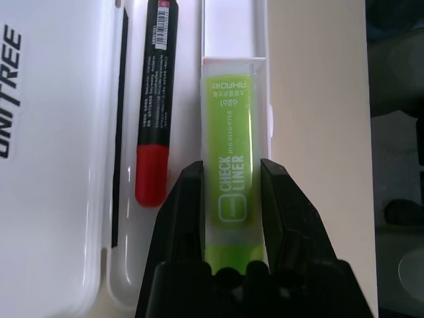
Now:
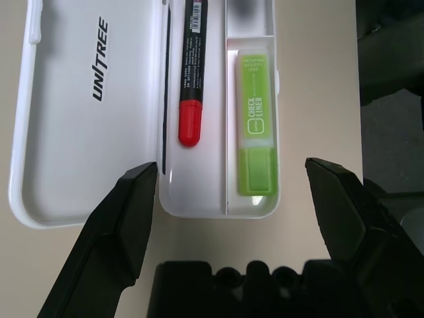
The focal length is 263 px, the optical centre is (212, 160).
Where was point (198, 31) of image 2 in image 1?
[164, 47]
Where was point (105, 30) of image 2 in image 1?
[17, 46]
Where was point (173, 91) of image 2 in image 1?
[129, 128]
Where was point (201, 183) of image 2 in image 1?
hidden
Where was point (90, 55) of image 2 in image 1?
out of view
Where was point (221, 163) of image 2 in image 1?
hidden
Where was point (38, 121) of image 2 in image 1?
out of view
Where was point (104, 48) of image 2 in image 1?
[14, 74]
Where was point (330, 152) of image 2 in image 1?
[335, 211]
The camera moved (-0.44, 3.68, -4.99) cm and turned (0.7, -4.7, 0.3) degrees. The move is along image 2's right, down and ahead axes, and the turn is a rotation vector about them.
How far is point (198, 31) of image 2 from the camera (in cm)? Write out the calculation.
In image 1: (164, 47)
Lens distortion: small
Without the rotation = (164, 47) rotated by (-0.7, 4.7, -0.3) degrees = (186, 52)
Shift in y = 52 - 31 = 21 px
Pixels from centre = 52 - 160 = -108 px
Depth = (focal length * move down - pixels from centre * move ahead) / shift = (263 * 3.68 - (-108) * (-4.99)) / 21 = (967.84 - 538.92) / 21 = 428.92 / 21 = 20.4 cm
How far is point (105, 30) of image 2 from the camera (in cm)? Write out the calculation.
In image 1: (17, 46)
Lens distortion: small
Without the rotation = (17, 46) rotated by (-0.7, 4.7, -0.3) degrees = (49, 57)
Shift in x = 49 - 105 = -56 px
Pixels from centre = 49 - 212 = -163 px
Depth = (focal length * move right - pixels from centre * move ahead) / shift = (263 * (-0.44) - (-163) * (-4.99)) / (-56) = (-115.72 - 813.37) / (-56) = -929.09 / (-56) = 16.6 cm
